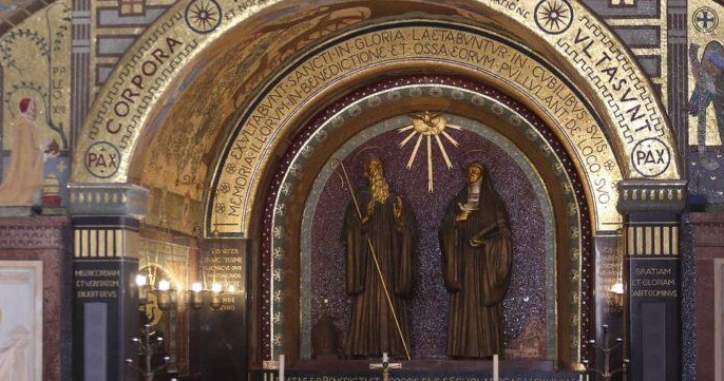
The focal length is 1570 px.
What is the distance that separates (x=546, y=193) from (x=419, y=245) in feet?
5.74

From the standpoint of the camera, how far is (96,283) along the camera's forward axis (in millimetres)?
16234

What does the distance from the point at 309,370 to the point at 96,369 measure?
3371 mm

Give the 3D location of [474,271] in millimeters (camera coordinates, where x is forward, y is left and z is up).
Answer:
(19409, -1395, -1008)

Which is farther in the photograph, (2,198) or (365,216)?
(365,216)

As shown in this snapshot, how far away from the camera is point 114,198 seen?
16.3 m

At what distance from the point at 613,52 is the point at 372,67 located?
382cm

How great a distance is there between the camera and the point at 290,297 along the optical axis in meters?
19.5

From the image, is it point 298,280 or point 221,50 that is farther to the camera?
point 298,280

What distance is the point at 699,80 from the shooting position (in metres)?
16.0

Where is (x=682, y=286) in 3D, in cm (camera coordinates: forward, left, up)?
(1591, -326, -98)

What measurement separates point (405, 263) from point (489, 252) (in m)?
1.06

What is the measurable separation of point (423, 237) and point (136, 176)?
4646 millimetres

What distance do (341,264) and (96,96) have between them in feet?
15.2

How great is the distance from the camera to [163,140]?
1735cm

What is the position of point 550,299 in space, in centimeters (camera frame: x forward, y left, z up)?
(1931, -233, -134)

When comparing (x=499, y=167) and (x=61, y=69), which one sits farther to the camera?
(x=499, y=167)

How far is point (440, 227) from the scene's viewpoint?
1973 centimetres

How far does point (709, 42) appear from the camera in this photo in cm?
1606

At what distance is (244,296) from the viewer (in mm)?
18787

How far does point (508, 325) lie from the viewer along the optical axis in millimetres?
19513
